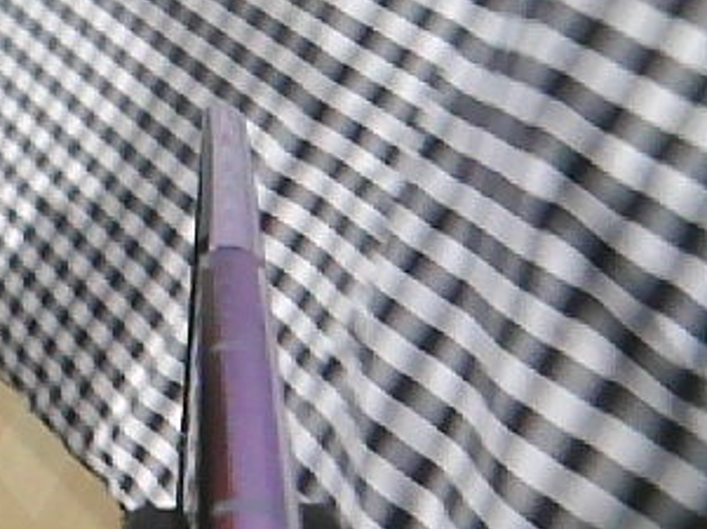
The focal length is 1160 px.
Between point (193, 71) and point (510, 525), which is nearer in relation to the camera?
point (510, 525)

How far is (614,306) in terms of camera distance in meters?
0.382

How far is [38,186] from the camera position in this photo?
2.173 ft

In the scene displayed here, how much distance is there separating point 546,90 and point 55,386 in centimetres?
33.7

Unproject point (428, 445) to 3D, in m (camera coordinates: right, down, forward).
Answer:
(0.027, 0.066, 0.428)

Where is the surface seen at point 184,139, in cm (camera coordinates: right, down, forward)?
(-9.0, -6.7, 61.4)

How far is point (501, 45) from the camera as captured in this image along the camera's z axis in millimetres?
435

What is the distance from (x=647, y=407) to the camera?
0.375 m

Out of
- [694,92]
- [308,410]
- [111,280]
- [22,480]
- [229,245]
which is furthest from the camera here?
[22,480]

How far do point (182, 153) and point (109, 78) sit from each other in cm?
7.9

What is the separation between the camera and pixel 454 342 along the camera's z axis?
429mm

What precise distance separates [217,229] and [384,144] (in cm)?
36.6

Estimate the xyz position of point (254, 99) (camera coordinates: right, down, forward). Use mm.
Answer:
(-50, -84, 591)

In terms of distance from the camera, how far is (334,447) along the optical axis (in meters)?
0.489

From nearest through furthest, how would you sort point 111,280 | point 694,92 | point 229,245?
point 229,245, point 694,92, point 111,280

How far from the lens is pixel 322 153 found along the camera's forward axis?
554mm

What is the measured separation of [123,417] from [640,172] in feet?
1.018

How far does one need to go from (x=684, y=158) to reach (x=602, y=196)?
27mm

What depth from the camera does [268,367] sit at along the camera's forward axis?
135 millimetres

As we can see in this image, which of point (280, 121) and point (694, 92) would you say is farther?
point (280, 121)

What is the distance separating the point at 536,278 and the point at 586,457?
62mm

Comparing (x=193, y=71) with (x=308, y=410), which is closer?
(x=308, y=410)

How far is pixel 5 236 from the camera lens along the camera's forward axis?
66.8cm
